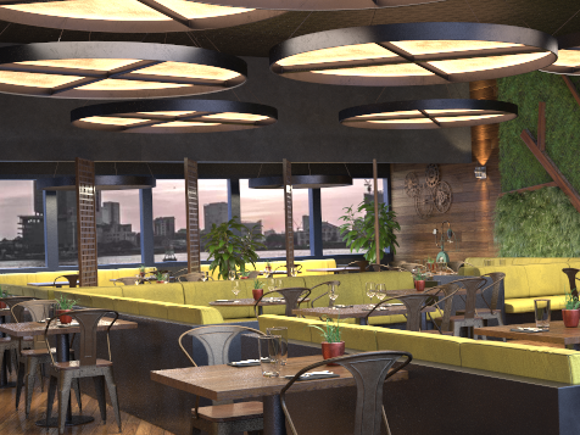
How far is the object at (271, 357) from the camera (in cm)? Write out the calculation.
Opposite edges: (268, 330), (271, 377)
Actual size ≈ 21.0 cm
Size in pixels = √((271 − 268)² + (377 − 330)²) = 47 px
Focal length ≈ 1080 px
Depth = focal length × actual size ÷ size in pixels = 1080 × 21.0 ÷ 47 = 482.6 cm
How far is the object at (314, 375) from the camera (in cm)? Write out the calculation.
Opposite edges: (296, 378), (339, 374)
Actual size ≈ 18.7 cm
Size in pixels = √((339 − 296)² + (378 − 374)²) = 43 px
Depth = focal length × actual size ÷ size in pixels = 1080 × 18.7 ÷ 43 = 469.7 cm
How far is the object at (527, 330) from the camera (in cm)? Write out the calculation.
Opposite edges: (510, 330), (549, 329)
Actual size ≈ 23.6 cm
Size in pixels = √((549 − 510)² + (330 − 329)²) = 39 px
Depth = focal length × actual size ÷ size in pixels = 1080 × 23.6 ÷ 39 = 653.5 cm
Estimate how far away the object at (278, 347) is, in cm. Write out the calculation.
Opposite edges: (279, 327), (280, 367)
Actual size ≈ 19.1 cm
Size in pixels = √((280 − 279)² + (367 − 327)²) = 40 px
Depth = focal length × actual size ÷ size in pixels = 1080 × 19.1 ÷ 40 = 515.7 cm
